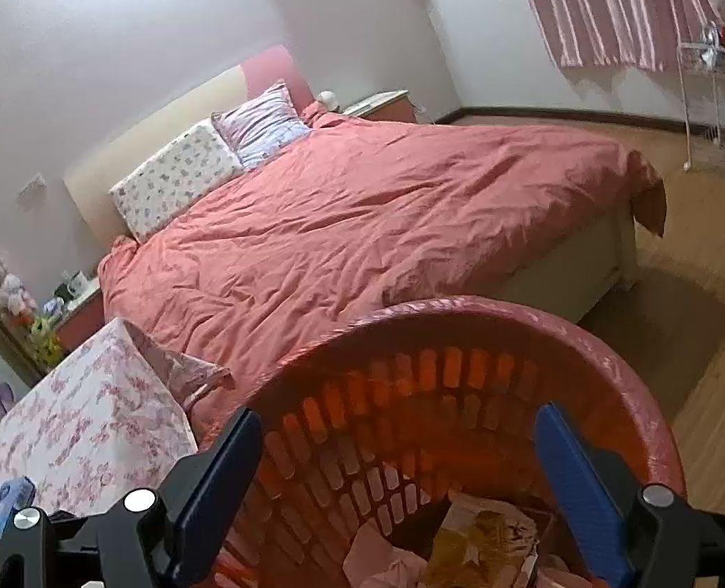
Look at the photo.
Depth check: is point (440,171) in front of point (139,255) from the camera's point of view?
yes

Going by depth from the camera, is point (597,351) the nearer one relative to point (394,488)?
yes

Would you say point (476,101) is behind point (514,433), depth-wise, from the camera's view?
yes

